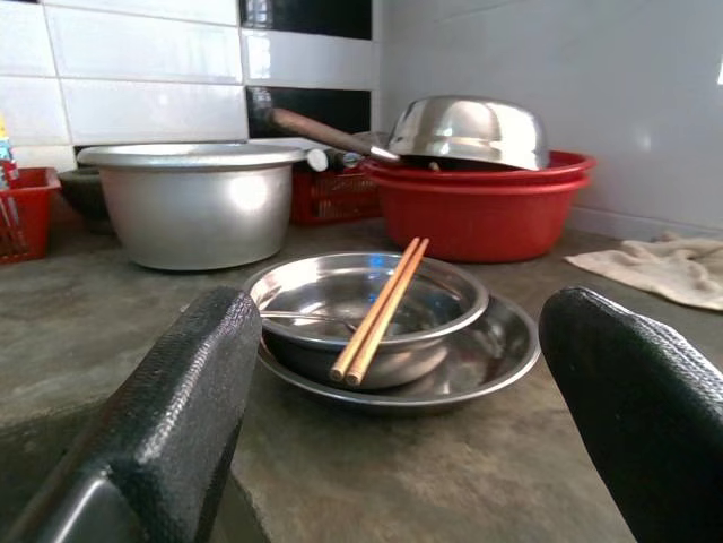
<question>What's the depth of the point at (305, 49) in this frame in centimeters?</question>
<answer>About 86.9 cm.</answer>
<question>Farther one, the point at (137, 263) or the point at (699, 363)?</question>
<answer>The point at (137, 263).</answer>
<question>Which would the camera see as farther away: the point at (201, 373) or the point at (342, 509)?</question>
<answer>The point at (342, 509).</answer>
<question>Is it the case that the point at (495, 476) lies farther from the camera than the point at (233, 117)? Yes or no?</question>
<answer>No.</answer>
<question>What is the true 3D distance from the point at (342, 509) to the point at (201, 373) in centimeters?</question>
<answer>About 16.0 cm.</answer>
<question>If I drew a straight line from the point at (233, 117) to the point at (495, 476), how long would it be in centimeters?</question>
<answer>About 77.8 cm.</answer>
